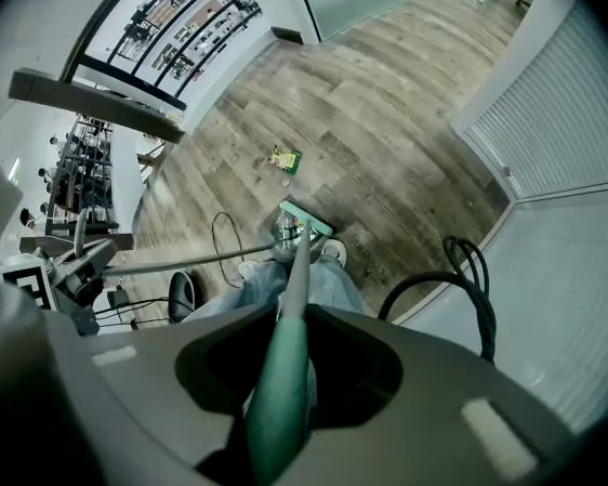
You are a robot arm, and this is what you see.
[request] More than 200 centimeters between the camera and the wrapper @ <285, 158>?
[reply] no
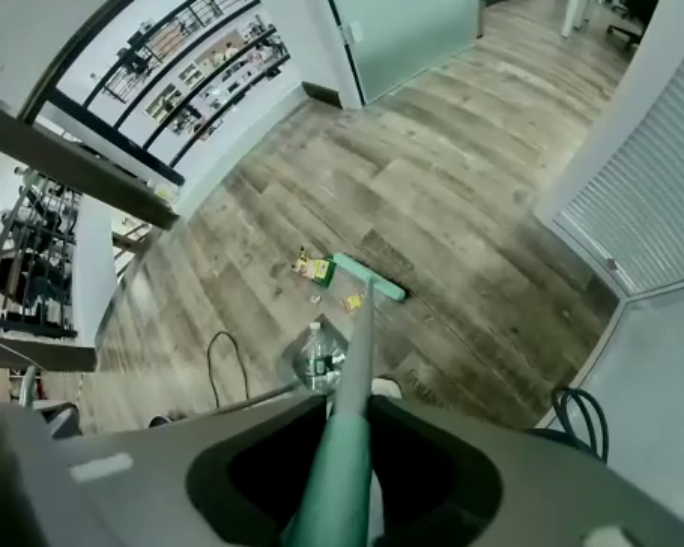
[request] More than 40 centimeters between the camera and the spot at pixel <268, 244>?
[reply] yes
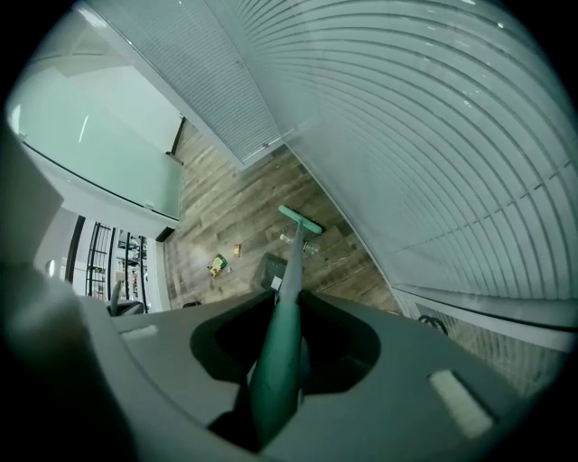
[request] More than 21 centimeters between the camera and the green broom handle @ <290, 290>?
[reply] no
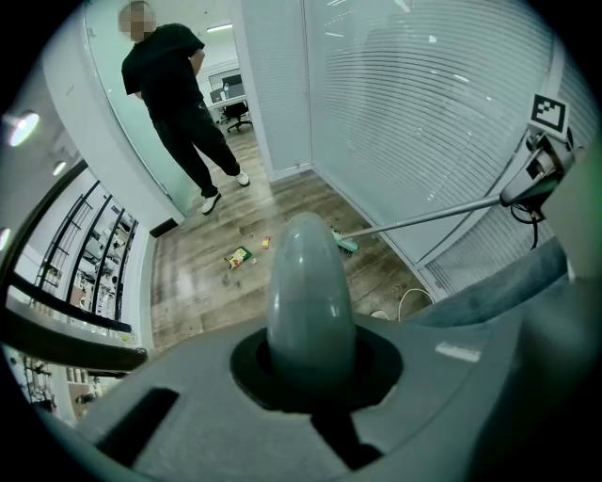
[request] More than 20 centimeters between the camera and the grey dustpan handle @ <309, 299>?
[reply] no
